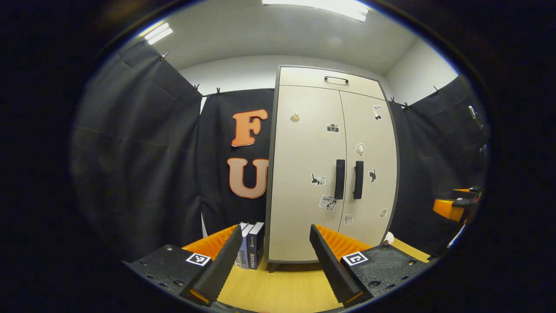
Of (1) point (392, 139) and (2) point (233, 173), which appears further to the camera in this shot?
(2) point (233, 173)

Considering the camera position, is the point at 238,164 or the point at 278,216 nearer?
the point at 278,216

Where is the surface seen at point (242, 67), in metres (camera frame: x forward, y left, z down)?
(1.512, 0.486, -1.444)

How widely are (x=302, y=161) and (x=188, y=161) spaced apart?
101.6cm

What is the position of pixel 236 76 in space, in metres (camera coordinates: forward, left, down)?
(1.464, 0.526, -1.216)

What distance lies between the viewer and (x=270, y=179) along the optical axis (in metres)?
0.503

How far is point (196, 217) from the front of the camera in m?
0.988

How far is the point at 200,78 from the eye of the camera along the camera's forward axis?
148.7 centimetres

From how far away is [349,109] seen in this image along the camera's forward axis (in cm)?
51.0

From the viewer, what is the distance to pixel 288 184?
492mm

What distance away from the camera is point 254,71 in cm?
148.6

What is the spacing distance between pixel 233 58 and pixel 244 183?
7.064 feet

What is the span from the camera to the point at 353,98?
0.516 meters

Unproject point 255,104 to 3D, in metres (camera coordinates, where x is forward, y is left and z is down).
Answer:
(1.180, 0.199, -0.567)

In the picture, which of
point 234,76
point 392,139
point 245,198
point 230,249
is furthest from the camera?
point 234,76

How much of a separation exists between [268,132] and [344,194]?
2.742 feet

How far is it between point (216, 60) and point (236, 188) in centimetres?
230.2

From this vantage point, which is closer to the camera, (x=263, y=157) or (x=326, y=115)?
(x=326, y=115)

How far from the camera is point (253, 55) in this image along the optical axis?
162.6cm

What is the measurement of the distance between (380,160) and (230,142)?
108.9 centimetres

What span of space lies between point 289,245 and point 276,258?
0.104m

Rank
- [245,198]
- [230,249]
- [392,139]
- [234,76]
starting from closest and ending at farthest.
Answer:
[230,249], [392,139], [245,198], [234,76]

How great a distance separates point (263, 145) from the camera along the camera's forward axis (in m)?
1.117
